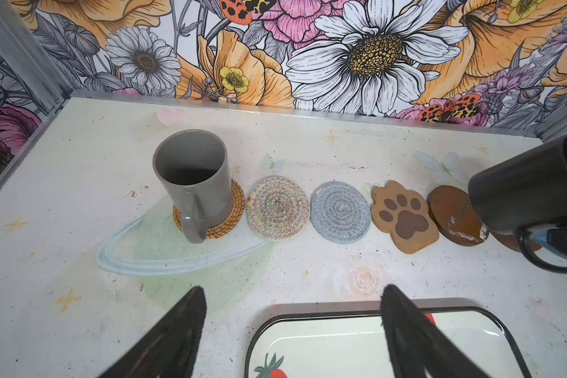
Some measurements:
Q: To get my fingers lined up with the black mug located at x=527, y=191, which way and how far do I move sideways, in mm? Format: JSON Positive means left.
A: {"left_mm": -240}
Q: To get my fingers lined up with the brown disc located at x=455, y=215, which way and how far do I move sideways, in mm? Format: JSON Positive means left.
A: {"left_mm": -294}
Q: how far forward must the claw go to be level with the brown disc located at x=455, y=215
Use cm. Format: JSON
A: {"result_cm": 26.1}
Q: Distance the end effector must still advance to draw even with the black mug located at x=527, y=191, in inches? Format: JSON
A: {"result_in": 5.1}
